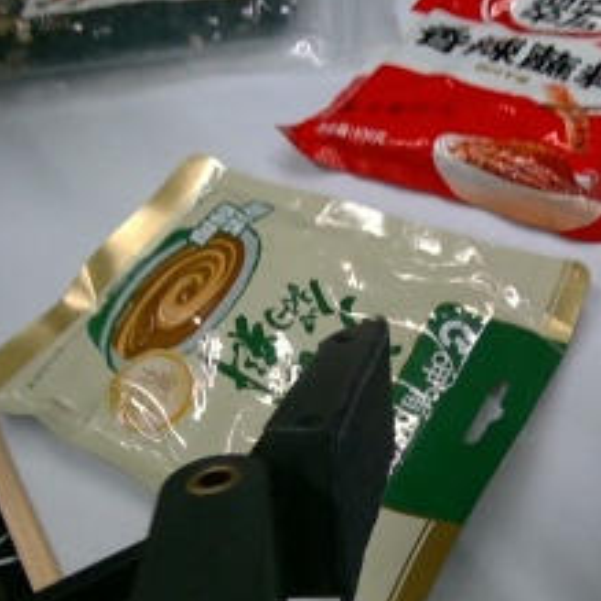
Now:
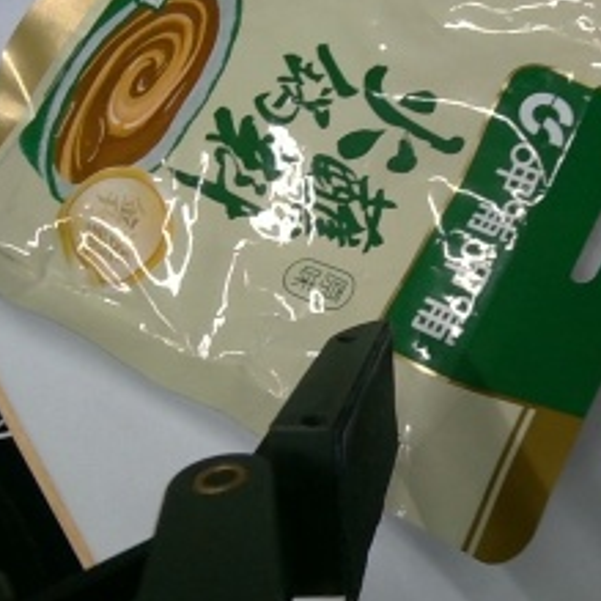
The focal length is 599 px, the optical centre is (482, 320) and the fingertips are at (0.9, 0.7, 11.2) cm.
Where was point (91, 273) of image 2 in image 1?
[127, 423]
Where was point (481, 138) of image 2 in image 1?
[414, 347]
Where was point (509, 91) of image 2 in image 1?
[433, 318]
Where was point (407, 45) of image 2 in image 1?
[370, 284]
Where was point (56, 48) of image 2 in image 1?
[122, 264]
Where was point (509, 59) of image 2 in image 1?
[434, 297]
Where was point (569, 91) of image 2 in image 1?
[471, 320]
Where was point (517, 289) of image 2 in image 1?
[428, 446]
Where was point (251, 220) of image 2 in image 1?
[252, 392]
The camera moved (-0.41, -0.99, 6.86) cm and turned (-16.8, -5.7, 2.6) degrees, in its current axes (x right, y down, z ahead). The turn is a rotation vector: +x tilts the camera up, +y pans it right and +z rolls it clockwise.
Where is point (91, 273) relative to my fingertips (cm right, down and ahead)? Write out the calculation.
Same point in image 1: (127, 423)
Lens distortion: small
Corrected for the turn = (127, 423) rotated by (16.8, 5.7, -2.6) degrees = (207, 259)
Parallax in x = 207 − 91 = 116 px
Pixels from centre = 207 − 482 = -275 px
Depth = (focal length × move right − pixels from centre × move ahead) / parallax = (599 × (-0.41) − (-275) × 6.86) / 116 = (-245.59 − (-1886.5)) / 116 = 1640.91 / 116 = 14.1 cm
Right of the camera = (x − centre x) × depth / focal length = (91 − 482) × 14.1 / 599 = -9.2 cm
Down from the camera = (y − centre y) × depth / focal length = (273 − 320) × 14.1 / 599 = -1.1 cm
From the fingertips = (right, down, depth) − fingertips = (-9.2, -1.1, 14.1) − (0.9, 0.7, 11.2) = (-10.1, -1.8, 2.9) cm
Is that point where the fingertips would close? no
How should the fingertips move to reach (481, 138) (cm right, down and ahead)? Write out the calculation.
Same point in image 1: (414, 347)
Lens distortion: small
Corrected for the turn = (414, 347) rotated by (16.8, 5.7, -2.6) degrees = (470, 170)
Parallax in y = 170 − 138 = 32 px
Pixels from centre = 170 − 320 = -150 px
Depth = (focal length × move down − pixels from centre × move ahead) / parallax = (599 × (-0.99) − (-150) × 6.86) / 32 = (-593.01 − (-1029)) / 32 = 435.99 / 32 = 13.6 cm
Right of the camera = (x − centre x) × depth / focal length = (481 − 482) × 13.6 / 599 = 0.0 cm
Down from the camera = (y − centre y) × depth / focal length = (138 − 320) × 13.6 / 599 = -4.1 cm
From the fingertips = (right, down, depth) − fingertips = (0.0, -4.1, 13.6) − (0.9, 0.7, 11.2) = (-0.9, -4.8, 2.4) cm
Is that point where the fingertips would close? no
